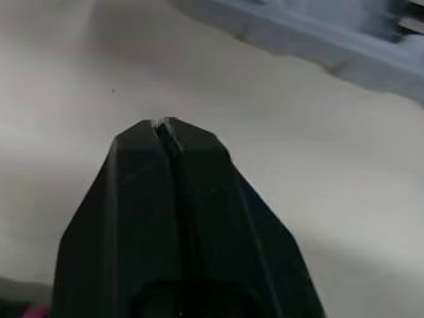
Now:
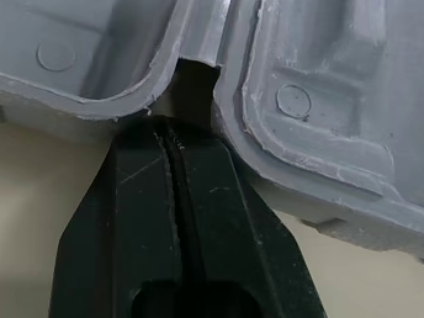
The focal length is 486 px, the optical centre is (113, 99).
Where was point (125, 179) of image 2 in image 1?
on the gripper
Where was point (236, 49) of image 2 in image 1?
moved
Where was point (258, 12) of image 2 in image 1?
moved
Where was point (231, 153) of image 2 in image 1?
on the gripper
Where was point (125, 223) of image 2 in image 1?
on the gripper
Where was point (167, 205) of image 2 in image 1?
on the gripper
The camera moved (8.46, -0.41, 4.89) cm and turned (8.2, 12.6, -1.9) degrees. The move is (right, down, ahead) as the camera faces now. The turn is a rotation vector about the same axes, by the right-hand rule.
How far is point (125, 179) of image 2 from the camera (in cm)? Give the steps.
In image 1: it moves with the camera, so can't triangulate
Depth by eye: about 7.1 cm
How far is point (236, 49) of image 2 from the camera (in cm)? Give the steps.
In image 1: it moved, so can't triangulate
Depth by eye: about 9.1 cm
